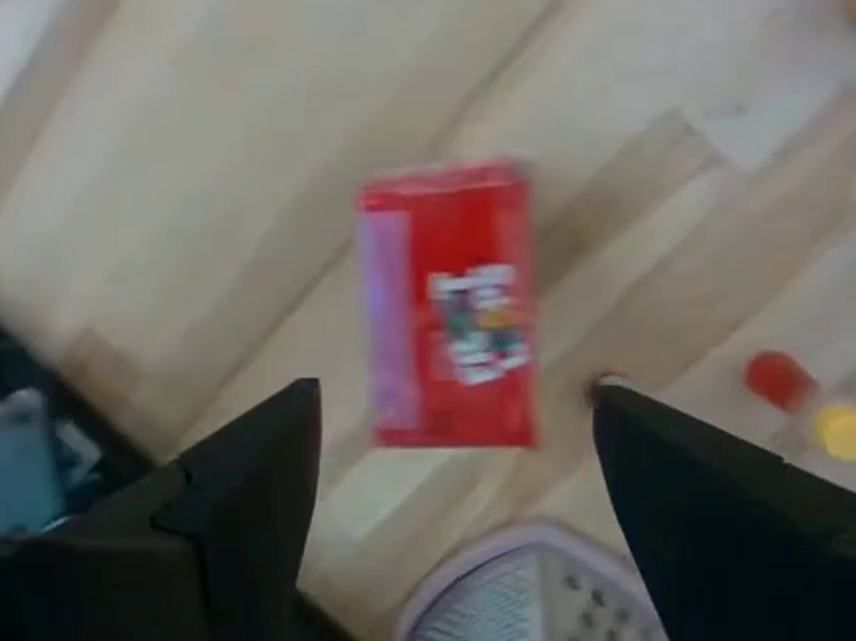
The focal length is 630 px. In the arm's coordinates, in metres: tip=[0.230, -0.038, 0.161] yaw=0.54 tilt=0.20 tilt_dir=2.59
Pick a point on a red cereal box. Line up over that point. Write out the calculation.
Red cereal box: pixel (444, 303)
Going straight down, the gripper lands at: (461, 352)
Gap right in the picture: about -0.004 m
Gap up in the picture: about 0.011 m
Picture right, in the arm's axes = (cos(yaw), sin(yaw)) = (cos(0.54), sin(0.54)) = (0.858, 0.514)
Picture up, in the arm's axes = (-sin(yaw), cos(yaw)) = (-0.514, 0.858)
Move = gap right * picture right + gap up * picture up = -0.004 * (0.858, 0.514) + 0.011 * (-0.514, 0.858) = (-0.009, 0.007) m
Goal = tip + move = (0.230, -0.038) + (-0.009, 0.007) = (0.221, -0.031) m
Length of the move = sqrt((-0.009)^2 + 0.007^2) = 0.011 m
Lined up before moving (within 0.02 m)? 0.011 < 0.02, so yes
